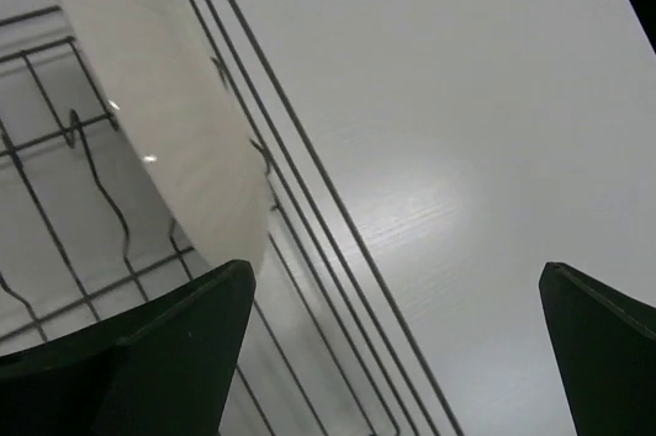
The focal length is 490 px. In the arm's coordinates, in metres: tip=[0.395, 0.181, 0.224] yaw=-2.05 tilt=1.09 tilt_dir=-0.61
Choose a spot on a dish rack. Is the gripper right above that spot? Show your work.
Dish rack: at (338, 404)
Going straight down, the gripper lands at: (322, 298)
Gap right in the image ≈ 0.014 m
Gap up in the image ≈ -0.079 m
Image right, in the arm's axes = (cos(yaw), sin(yaw)) = (cos(-2.05), sin(-2.05)) = (-0.461, -0.887)
Image up, in the arm's axes = (-sin(yaw), cos(yaw)) = (0.887, -0.461)
Move = gap right × image right + gap up × image up = 0.014 × (-0.461, -0.887) + (-0.079) × (0.887, -0.461) = (-0.077, 0.024) m
Goal = tip + move = (0.395, 0.181) + (-0.077, 0.024) = (0.318, 0.205) m
Length of the move = √((-0.077)² + 0.024²) = 0.081 m
Lined up (within 0.02 m)? 0.081 ≥ 0.02, so no
